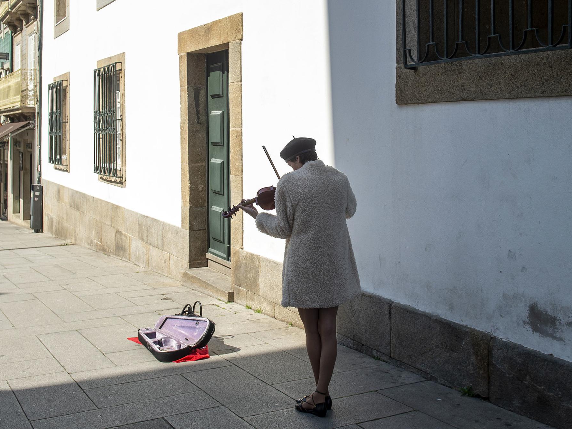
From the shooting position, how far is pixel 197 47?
7915 millimetres

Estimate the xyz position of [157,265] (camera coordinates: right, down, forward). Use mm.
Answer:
(-1711, 681, 9469)

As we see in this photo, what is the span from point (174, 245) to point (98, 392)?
172 inches

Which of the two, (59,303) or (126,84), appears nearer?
(59,303)

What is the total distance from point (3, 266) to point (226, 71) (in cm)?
523

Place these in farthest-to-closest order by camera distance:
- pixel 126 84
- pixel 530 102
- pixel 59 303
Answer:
pixel 126 84 → pixel 59 303 → pixel 530 102

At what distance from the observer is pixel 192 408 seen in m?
4.22

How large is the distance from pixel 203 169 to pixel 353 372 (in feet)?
13.6

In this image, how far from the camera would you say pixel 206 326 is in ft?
17.4

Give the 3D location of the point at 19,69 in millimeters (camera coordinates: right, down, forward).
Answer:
(-7521, -4083, 20176)

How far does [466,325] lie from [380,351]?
88cm

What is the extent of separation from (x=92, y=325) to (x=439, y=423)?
359 cm

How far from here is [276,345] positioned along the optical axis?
560 cm

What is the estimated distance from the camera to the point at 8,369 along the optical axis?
16.6 feet

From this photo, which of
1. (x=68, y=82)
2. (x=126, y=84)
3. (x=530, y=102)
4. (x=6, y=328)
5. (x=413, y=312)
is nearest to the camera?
(x=530, y=102)

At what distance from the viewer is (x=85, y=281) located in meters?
8.97

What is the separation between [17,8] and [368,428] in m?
20.0

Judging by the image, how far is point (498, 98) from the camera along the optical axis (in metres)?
4.03

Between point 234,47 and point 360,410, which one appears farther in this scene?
point 234,47

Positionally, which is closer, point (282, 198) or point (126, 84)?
point (282, 198)

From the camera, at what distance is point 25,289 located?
8.48 metres

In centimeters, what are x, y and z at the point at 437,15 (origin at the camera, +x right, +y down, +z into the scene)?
(101, -133, 478)

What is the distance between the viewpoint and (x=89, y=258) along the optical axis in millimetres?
11499
